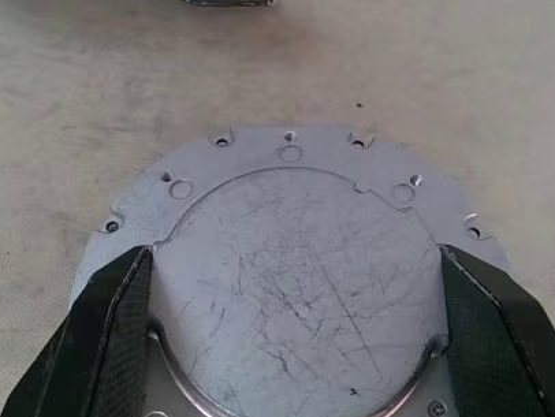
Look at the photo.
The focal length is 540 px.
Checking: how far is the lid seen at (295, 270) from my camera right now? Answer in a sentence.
Along the camera's viewing axis, the lid seen at (295, 270) is 10.3cm out.
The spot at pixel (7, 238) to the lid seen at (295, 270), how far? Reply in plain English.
Straight-line distance, the spot at pixel (7, 238) to the lid seen at (295, 270): 8.2cm.
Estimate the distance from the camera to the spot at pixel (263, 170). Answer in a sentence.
Along the camera's viewing axis, the spot at pixel (263, 170) is 11.6cm out.
